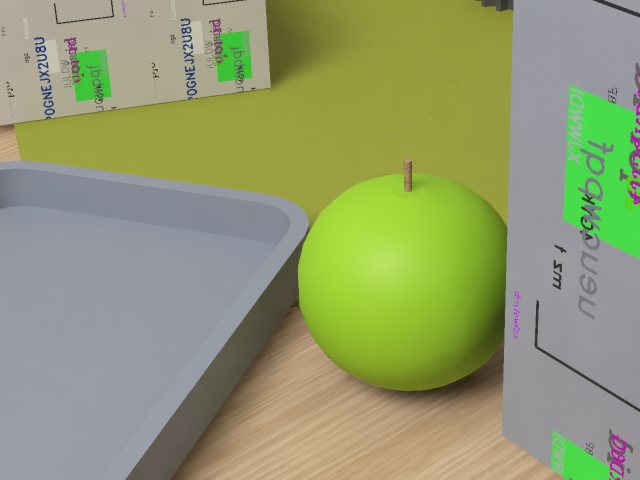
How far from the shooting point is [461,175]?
59.2cm

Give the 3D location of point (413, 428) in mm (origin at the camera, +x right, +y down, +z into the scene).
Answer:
(29, 58, 455)

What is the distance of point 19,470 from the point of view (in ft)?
1.431

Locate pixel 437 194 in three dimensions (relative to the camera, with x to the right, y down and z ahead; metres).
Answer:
(0.036, -0.014, 0.450)

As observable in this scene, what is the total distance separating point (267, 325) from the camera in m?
0.494

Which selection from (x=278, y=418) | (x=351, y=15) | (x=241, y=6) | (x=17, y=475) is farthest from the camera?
(x=351, y=15)

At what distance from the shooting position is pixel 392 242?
437mm

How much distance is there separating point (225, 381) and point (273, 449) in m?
0.029

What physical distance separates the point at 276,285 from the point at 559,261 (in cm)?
12.5

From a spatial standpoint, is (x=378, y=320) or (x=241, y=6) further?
(x=241, y=6)

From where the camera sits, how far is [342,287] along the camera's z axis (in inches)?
17.34

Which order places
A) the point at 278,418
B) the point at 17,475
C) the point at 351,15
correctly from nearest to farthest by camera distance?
1. the point at 17,475
2. the point at 278,418
3. the point at 351,15

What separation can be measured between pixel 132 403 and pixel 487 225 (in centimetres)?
12.3

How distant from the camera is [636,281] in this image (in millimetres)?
377

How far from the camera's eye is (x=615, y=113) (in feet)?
1.192

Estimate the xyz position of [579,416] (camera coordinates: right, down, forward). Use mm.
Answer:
(73, 49, 415)

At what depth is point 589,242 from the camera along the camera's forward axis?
1.270 feet

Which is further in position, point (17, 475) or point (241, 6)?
point (241, 6)

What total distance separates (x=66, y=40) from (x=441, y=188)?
24.3 centimetres

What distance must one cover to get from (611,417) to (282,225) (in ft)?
0.558

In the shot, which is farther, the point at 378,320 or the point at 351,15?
the point at 351,15

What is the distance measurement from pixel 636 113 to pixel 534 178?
4.6cm

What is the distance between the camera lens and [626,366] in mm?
392
